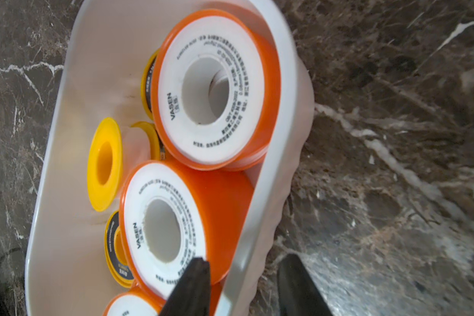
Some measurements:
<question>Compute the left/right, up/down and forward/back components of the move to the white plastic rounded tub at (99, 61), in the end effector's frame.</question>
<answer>Left 10.2 cm, up 4.3 cm and forward 11.4 cm.</answer>
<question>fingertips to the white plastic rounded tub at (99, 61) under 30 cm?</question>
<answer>Yes.</answer>
